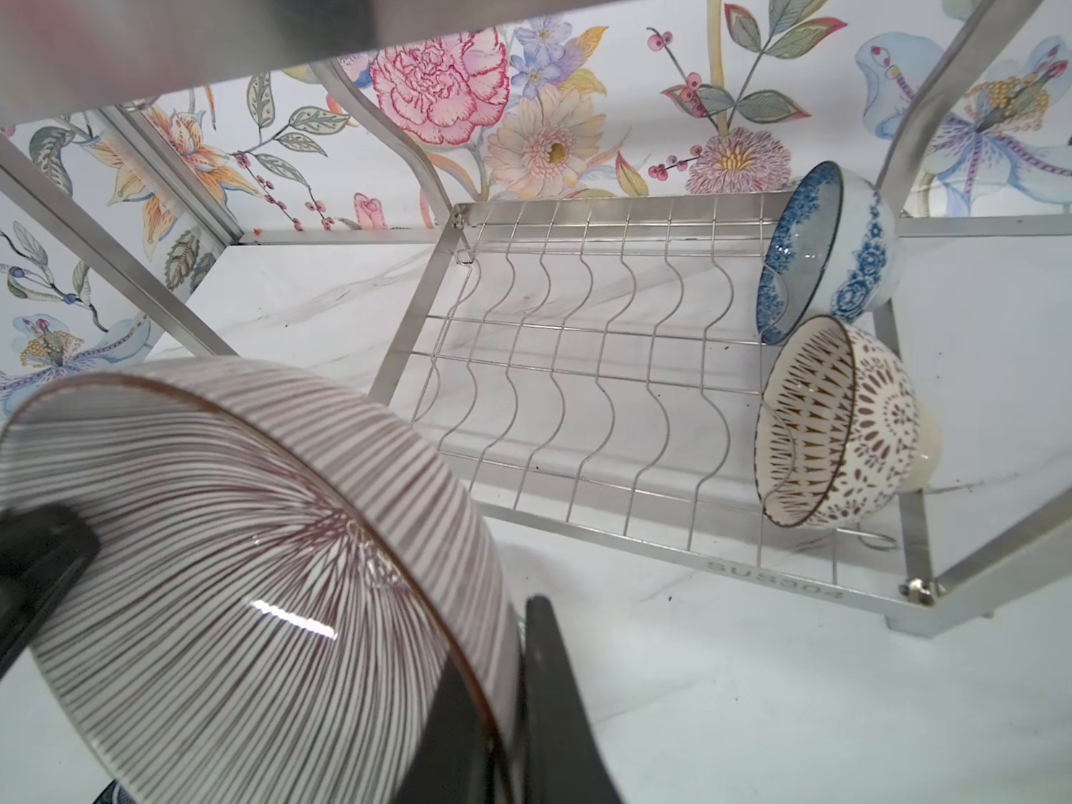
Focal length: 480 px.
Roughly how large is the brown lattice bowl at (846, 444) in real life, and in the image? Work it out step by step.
True size ≈ 11.1 cm
Edges: (784, 345), (874, 512)
Apparent size = sqrt((874 - 784)^2 + (512 - 345)^2) = 190 px
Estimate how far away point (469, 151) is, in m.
0.547
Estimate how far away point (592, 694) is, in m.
0.304
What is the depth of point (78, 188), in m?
0.608
